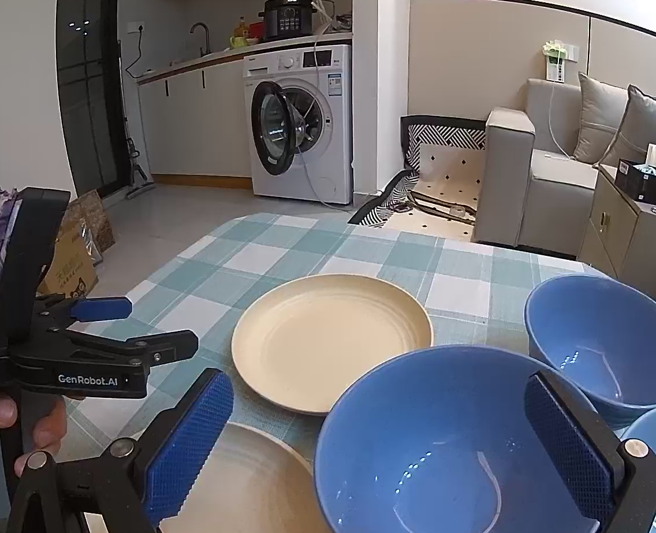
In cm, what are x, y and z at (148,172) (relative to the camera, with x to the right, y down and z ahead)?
(-148.8, -76.0, 255.8)

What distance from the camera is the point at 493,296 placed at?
0.41 metres

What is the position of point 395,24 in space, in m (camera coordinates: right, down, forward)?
(0.305, -1.264, 1.503)

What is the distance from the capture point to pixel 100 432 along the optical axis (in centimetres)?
26.7

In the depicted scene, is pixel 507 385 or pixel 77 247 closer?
pixel 507 385

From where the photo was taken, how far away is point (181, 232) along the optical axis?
178.0 centimetres

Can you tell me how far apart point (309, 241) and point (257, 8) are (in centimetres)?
235.1

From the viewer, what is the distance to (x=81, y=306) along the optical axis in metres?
0.24

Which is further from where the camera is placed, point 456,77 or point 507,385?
point 456,77

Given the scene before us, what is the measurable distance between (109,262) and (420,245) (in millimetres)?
1645

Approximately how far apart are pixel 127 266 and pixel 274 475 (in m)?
1.59

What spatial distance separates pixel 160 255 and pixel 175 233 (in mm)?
239

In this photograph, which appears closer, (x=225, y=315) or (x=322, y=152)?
(x=225, y=315)

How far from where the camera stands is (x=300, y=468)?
0.716ft

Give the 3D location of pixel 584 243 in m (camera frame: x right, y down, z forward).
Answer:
(0.858, -0.082, 0.966)

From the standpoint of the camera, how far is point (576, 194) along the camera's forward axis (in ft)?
3.47

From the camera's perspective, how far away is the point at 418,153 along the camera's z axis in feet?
6.71

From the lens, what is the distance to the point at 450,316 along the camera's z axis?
385mm

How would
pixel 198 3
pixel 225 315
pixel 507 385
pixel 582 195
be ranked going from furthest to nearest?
pixel 198 3 → pixel 582 195 → pixel 225 315 → pixel 507 385

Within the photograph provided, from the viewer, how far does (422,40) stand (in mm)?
1695

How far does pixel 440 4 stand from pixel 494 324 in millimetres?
2002

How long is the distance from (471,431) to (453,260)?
0.30m

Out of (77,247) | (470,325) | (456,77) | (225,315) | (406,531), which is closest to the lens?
(406,531)
